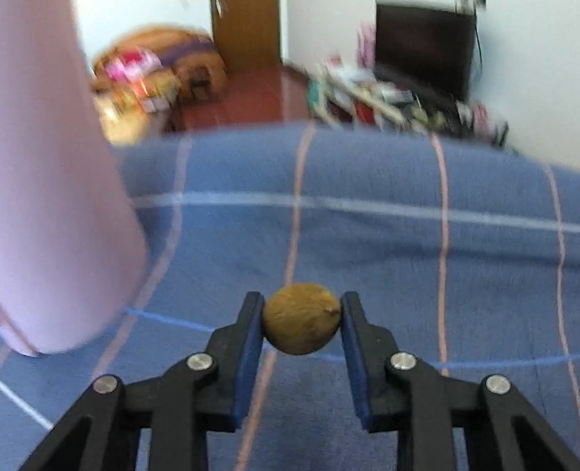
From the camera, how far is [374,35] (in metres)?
1.677

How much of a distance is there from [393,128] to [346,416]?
1.483 meters

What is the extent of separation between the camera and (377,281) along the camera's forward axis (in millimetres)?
181

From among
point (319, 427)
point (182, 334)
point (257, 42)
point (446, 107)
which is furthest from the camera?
point (257, 42)

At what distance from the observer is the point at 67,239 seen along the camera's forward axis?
134 millimetres

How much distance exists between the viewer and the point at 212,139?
0.741ft

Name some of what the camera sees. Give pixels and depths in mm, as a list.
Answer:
- blue checked cloth (415,240): 180 mm
- small round yellow-brown fruit (301,318): 104 mm

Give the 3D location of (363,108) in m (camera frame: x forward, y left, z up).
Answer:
(1.680, -0.419, 0.723)

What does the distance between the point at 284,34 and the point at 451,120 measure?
329.7 cm

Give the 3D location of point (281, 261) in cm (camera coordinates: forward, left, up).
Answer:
(19.6, 0.5, -1.6)

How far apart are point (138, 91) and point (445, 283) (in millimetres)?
1970

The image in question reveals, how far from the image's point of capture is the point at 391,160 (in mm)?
193

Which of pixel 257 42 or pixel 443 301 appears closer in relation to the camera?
pixel 443 301

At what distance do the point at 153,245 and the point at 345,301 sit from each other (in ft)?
0.539

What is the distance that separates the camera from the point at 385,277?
18.1 cm

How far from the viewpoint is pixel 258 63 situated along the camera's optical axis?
147.46 inches

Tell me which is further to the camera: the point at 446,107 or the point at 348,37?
the point at 348,37

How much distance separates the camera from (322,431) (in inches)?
4.94
